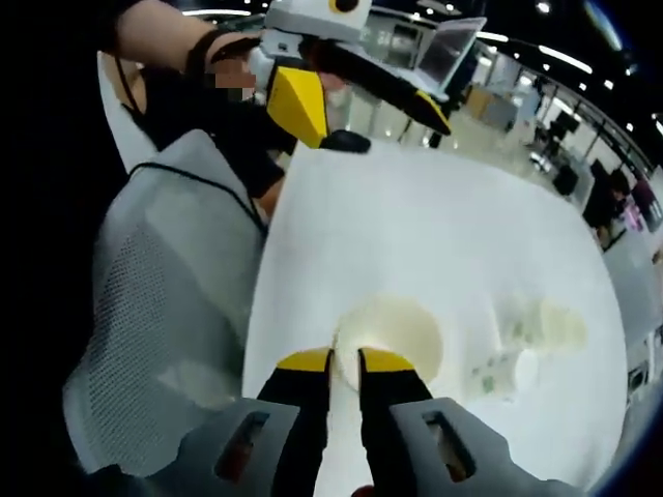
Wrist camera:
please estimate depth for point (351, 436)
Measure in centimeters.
approximately 16.1 cm

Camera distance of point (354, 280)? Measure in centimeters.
approximately 26.3 cm

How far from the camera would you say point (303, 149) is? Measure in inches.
approximately 16.4 in

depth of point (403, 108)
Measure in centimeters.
approximately 15.6 cm

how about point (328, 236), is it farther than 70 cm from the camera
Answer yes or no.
no

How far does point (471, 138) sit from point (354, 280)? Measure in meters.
approximately 3.678 m

